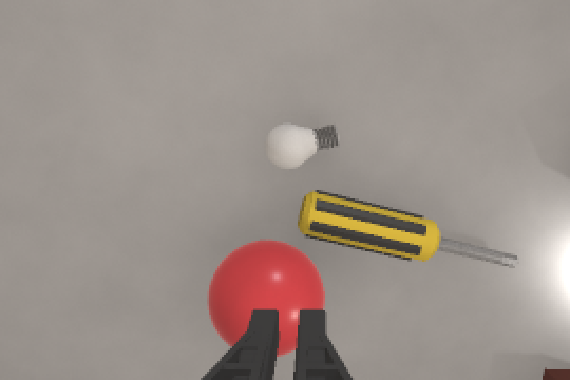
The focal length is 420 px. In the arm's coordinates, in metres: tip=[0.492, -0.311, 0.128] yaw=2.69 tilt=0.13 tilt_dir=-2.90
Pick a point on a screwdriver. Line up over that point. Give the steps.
Screwdriver: at (383, 231)
Going straight down, the gripper lands at: (286, 267)
Error right in the image ≈ 0.051 m
Error up in the image ≈ 0.010 m
Image right, in the arm's axes = (cos(yaw), sin(yaw)) = (cos(2.69), sin(2.69)) = (-0.900, 0.436)
Image up, in the arm's axes = (-sin(yaw), cos(yaw)) = (-0.436, -0.900)
Move = error right × image right + error up × image up = 0.051 × (-0.900, 0.436) + 0.010 × (-0.436, -0.900) = (-0.050, 0.013) m
New position = tip + move = (0.492, -0.311) + (-0.050, 0.013) = (0.442, -0.298) m
Distance to move = √((-0.050)² + 0.013²) = 0.052 m
Lined up before the move (within 0.02 m)? 0.052 ≥ 0.02, so no
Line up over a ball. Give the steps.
Ball: at (264, 286)
Going straight down, the gripper lands at: (286, 267)
Error right in the image ≈ -0.009 m
Error up in the image ≈ -0.006 m
Image right, in the arm's axes = (cos(yaw), sin(yaw)) = (cos(2.69), sin(2.69)) = (-0.900, 0.436)
Image up, in the arm's axes = (-sin(yaw), cos(yaw)) = (-0.436, -0.900)
Move = error right × image right + error up × image up = -0.009 × (-0.900, 0.436) + (-0.006) × (-0.436, -0.900) = (0.011, 0.001) m
New position = tip + move = (0.492, -0.311) + (0.011, 0.001) = (0.503, -0.310) m
Distance to move = √(0.011² + 0.001²) = 0.011 m
Lined up before the move (within 0.02 m)? 0.011 < 0.02, so yes
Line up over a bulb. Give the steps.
Bulb: at (298, 144)
Going straight down, the gripper lands at: (286, 267)
Error right in the image ≈ 0.008 m
Error up in the image ≈ 0.054 m
Image right, in the arm's axes = (cos(yaw), sin(yaw)) = (cos(2.69), sin(2.69)) = (-0.900, 0.436)
Image up, in the arm's axes = (-sin(yaw), cos(yaw)) = (-0.436, -0.900)
Move = error right × image right + error up × image up = 0.008 × (-0.900, 0.436) + 0.054 × (-0.436, -0.900) = (-0.031, -0.045) m
New position = tip + move = (0.492, -0.311) + (-0.031, -0.045) = (0.461, -0.356) m
Distance to move = √((-0.031)² + (-0.045)²) = 0.055 m
Lined up before the move (within 0.02 m)? 0.055 ≥ 0.02, so no
